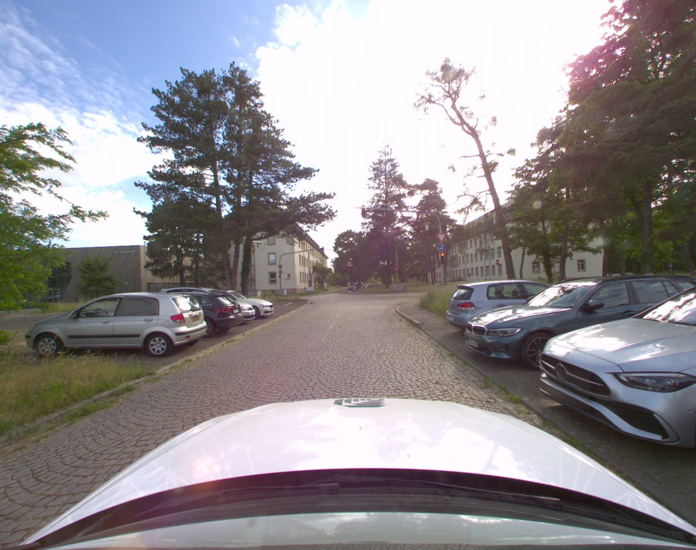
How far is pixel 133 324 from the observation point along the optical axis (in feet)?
23.8

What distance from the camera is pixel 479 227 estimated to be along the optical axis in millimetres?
25252

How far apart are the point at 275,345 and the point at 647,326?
7113 mm

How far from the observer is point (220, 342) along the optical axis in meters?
9.30

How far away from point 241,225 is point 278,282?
2970 cm

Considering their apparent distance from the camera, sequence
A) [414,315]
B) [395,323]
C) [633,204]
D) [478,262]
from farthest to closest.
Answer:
[478,262], [633,204], [414,315], [395,323]

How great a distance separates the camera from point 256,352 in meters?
7.35

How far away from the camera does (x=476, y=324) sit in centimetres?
580

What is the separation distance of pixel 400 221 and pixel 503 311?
4224 cm

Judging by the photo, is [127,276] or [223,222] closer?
[223,222]

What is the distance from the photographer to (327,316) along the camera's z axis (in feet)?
47.8

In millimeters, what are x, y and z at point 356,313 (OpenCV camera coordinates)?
(431, 1963, 15772)

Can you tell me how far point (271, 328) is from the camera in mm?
11837

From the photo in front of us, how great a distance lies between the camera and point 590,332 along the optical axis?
3491 millimetres

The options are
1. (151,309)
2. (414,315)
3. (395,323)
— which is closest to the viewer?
(151,309)

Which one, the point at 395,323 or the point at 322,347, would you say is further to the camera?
the point at 395,323

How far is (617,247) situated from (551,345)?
23.9 meters

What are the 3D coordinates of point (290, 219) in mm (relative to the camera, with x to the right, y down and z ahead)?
(-4633, -4469, 25241)

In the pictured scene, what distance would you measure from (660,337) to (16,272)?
40.9 feet

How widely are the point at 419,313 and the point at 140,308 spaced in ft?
34.7

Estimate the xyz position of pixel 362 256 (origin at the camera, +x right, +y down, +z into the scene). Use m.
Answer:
(2.47, -3.01, 52.01)

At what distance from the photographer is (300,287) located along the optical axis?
61.0m

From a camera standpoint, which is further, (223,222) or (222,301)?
(223,222)
